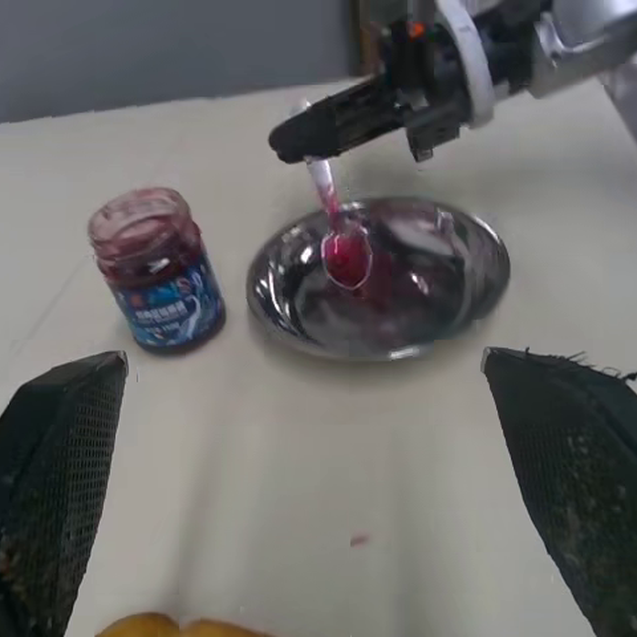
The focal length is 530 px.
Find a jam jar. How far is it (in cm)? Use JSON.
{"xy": [145, 235], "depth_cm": 25.6}
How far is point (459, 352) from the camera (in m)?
0.262
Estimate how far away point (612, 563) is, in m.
0.066
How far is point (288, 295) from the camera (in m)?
0.308
